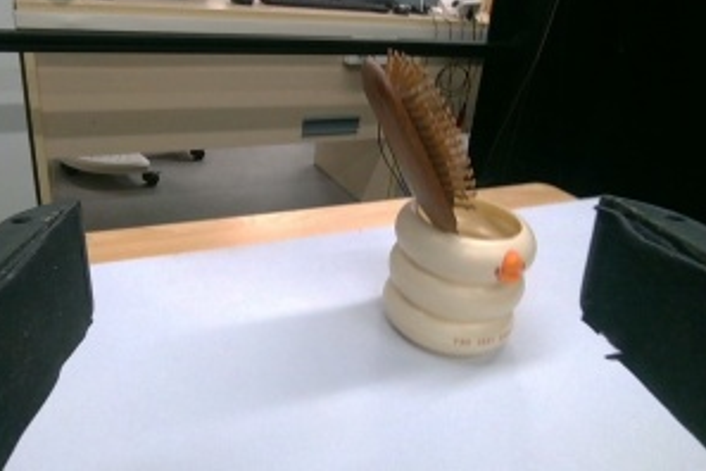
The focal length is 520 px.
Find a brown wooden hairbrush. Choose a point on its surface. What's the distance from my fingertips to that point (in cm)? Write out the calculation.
Where the fingertips would meet: pixel (325, 219), depth ≈ 11.4 cm
Brown wooden hairbrush: pixel (412, 108), depth ≈ 32.1 cm
Ahead = object depth − fingertip depth = 32.1 − 11.4 = 20.7 cm
Right of the fingertips ≈ 7.2 cm
Down from the fingertips ≈ -5.6 cm
Total distance = √(ahead² + right² + down²) = √(20.7² + 7.2² + (-5.6)²) = 22.6 cm
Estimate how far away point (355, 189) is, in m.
2.057
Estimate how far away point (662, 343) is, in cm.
7.6
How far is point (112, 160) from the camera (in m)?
1.983
